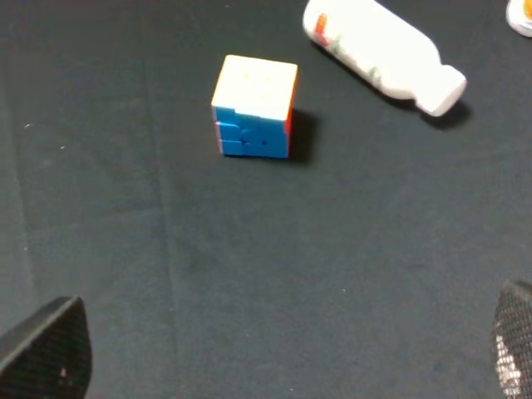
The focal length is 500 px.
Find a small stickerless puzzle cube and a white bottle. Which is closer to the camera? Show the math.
Small stickerless puzzle cube: pixel (252, 104), depth ≈ 38.0 cm
White bottle: pixel (361, 32), depth ≈ 44.1 cm
Compare the depths: 38.0 < 44.1
Closer: small stickerless puzzle cube
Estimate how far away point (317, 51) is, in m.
0.491
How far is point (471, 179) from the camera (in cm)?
41.8
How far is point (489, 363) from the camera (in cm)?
34.3
